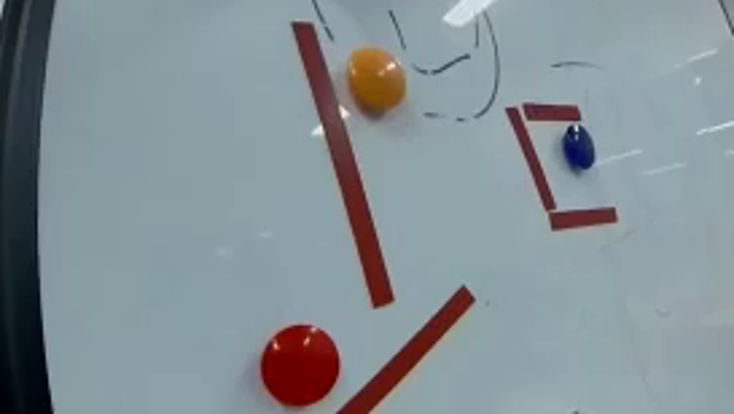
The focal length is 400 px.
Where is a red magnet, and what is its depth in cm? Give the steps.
Location: (297, 364)
Endpoints: (271, 395), (330, 336)
Size in pixels = √((330 - 271)² + (395 - 336)²) = 83 px
True size ≈ 3.0 cm
Distance from the camera = focal length · true size / size in pixels = 400 · 3.0 / 83 = 14.5 cm
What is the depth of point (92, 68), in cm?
13.1
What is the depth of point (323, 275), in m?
0.160
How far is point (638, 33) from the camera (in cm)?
32.8
